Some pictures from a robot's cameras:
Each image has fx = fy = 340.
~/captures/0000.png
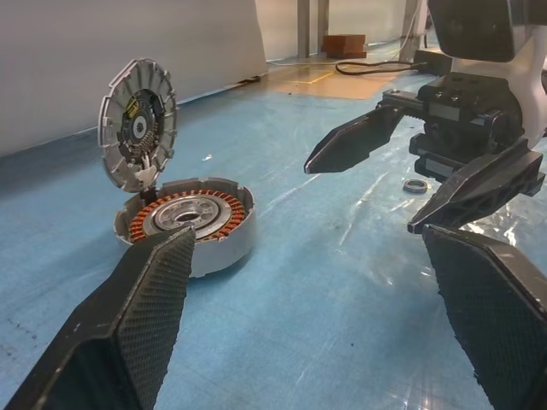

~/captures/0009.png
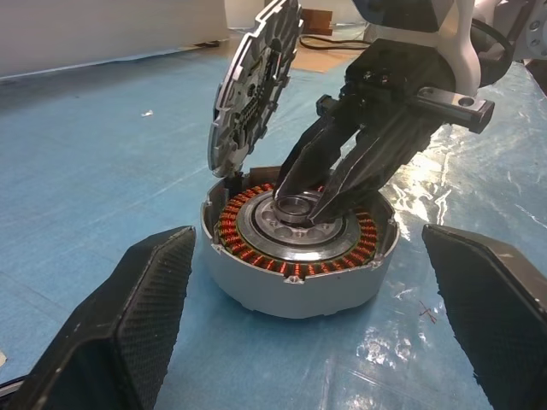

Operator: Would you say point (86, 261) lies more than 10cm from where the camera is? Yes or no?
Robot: Yes
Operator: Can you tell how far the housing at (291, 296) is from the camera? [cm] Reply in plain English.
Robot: Its depth is about 13.0cm.
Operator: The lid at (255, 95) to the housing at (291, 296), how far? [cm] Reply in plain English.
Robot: It's about 9.8cm.
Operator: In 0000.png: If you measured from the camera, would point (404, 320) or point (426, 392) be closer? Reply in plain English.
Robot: Point (426, 392), by the look of it.
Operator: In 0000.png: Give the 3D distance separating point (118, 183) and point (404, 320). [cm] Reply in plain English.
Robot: I get 18.9cm.
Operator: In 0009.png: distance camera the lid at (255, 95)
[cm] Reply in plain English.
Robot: Around 16.6cm.
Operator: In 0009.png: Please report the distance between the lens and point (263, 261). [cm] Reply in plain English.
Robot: Its depth is about 13.9cm.
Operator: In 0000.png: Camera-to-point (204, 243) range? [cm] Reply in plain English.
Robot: It's about 19.3cm away.
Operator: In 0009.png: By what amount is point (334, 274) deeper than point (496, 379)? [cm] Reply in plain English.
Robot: Around 5.8cm, I think.
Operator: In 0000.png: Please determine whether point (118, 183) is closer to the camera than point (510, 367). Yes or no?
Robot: No
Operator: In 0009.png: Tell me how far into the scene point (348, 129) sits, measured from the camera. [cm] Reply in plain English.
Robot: 17.8cm, roughly.
